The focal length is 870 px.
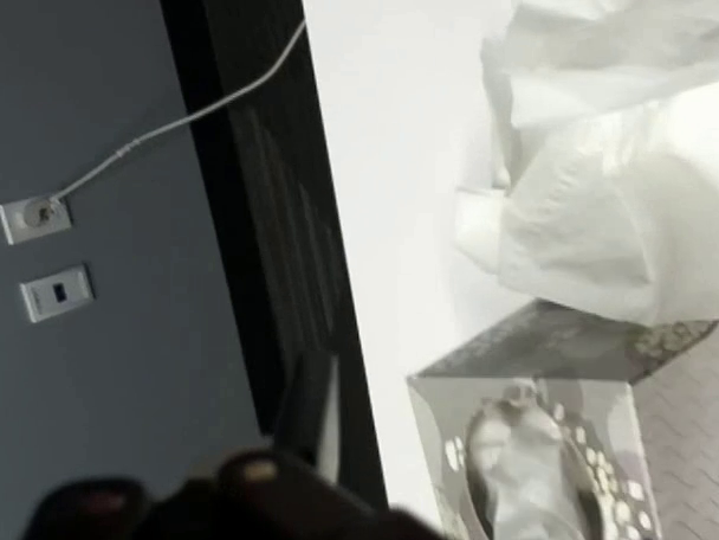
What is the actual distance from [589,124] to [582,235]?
48 millimetres

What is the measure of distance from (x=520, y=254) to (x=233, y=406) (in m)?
1.49

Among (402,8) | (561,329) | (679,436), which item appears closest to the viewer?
(679,436)

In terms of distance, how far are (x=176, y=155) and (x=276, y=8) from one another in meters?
0.34

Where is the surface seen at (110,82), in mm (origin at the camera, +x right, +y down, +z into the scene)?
(-446, -337, 1597)

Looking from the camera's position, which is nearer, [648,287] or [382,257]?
[648,287]

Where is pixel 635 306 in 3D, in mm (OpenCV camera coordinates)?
(116, 15, 357)

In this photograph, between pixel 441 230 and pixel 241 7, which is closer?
pixel 441 230

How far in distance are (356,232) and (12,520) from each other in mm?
1195

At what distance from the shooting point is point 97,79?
1.58 metres

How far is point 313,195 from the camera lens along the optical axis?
1676mm

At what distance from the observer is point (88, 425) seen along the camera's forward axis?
1.59 m

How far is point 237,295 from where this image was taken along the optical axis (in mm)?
1811

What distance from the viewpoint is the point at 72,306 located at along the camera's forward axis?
156.3 centimetres

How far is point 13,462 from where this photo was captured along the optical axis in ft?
4.93

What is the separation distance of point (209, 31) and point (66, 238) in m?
0.50

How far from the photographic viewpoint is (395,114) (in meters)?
0.52

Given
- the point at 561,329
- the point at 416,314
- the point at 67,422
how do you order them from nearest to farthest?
the point at 561,329 → the point at 416,314 → the point at 67,422

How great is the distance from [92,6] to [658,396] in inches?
57.95

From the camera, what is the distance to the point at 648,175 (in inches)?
13.27

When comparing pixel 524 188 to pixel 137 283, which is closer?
pixel 524 188

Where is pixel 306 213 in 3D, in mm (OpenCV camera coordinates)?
(-101, -110, 1706)

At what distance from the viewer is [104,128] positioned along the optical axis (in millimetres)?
1592
